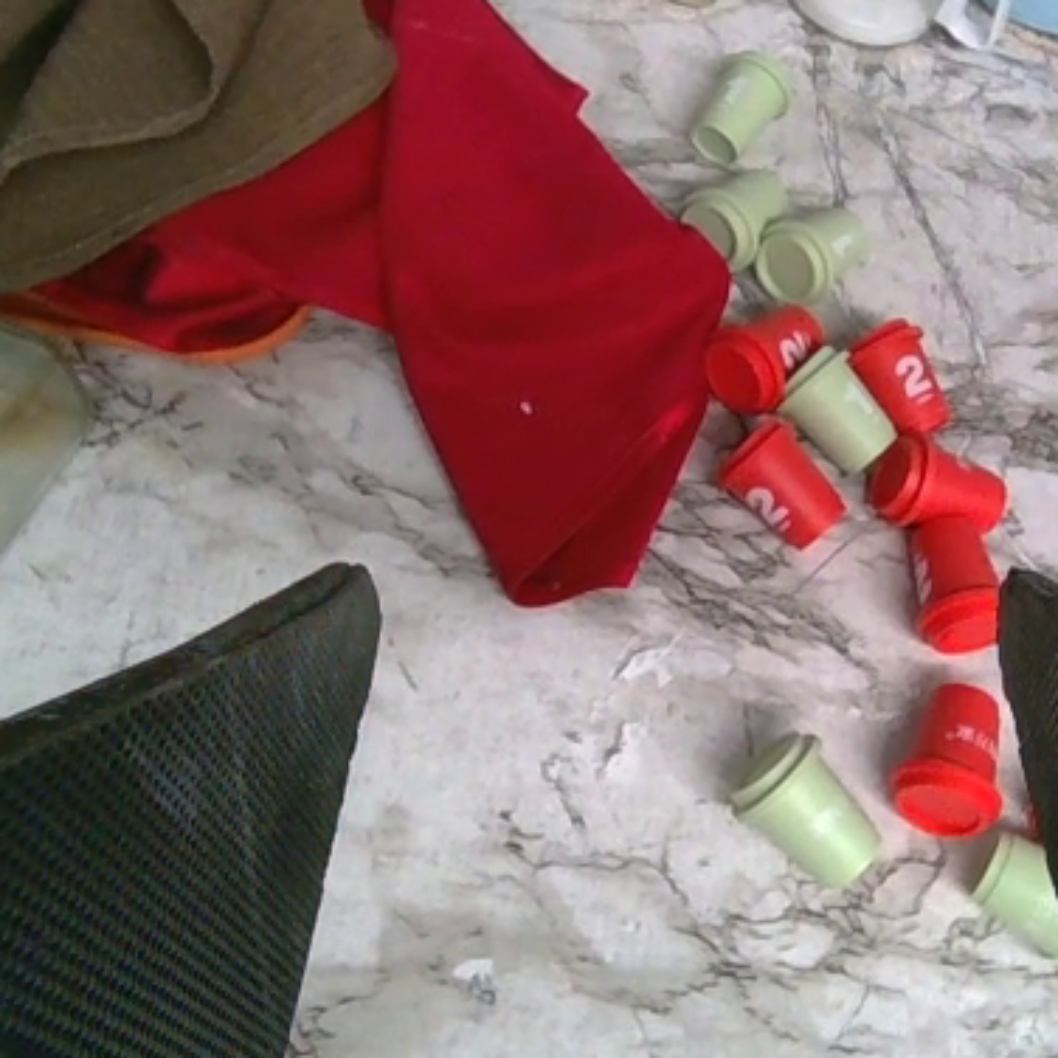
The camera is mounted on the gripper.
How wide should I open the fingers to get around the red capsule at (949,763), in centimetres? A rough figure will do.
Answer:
3 centimetres.
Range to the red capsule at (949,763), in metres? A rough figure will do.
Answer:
0.35 metres.
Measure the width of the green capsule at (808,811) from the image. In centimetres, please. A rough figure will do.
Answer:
3 centimetres.
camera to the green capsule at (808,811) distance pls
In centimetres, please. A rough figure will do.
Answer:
34 centimetres.
